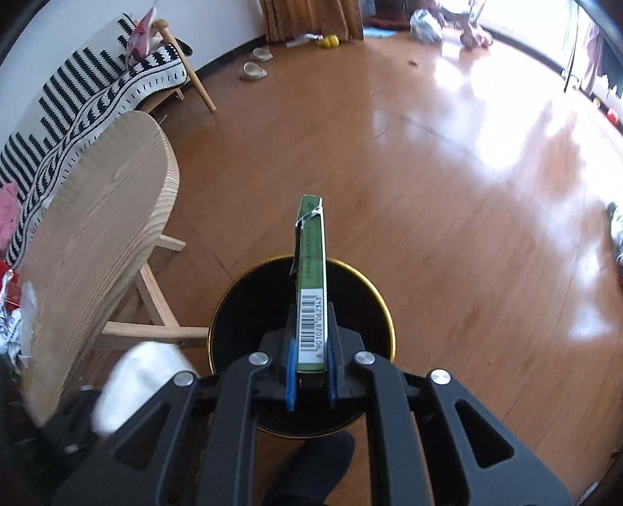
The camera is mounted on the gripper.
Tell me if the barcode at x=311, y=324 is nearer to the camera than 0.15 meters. Yes.
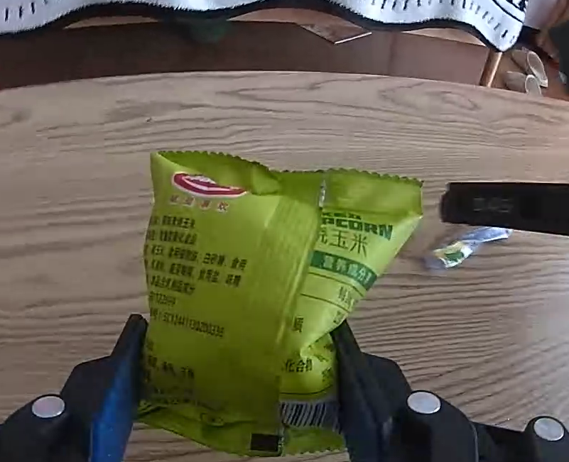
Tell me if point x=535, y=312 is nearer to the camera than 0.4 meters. Yes.
